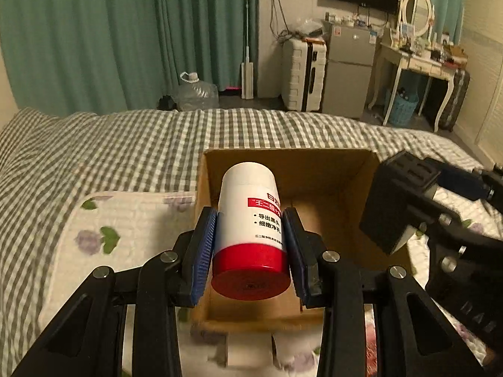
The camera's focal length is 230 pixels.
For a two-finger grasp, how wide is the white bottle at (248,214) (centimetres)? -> Best guess: 3.0 cm.
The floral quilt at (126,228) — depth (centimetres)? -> Around 29.4 cm.
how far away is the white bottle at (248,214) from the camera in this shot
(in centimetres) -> Maybe 9.9 cm.
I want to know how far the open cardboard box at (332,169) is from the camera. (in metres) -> The camera is 0.293 m from the open cardboard box at (332,169).
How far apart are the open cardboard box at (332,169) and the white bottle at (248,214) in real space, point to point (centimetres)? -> About 22.4 cm.
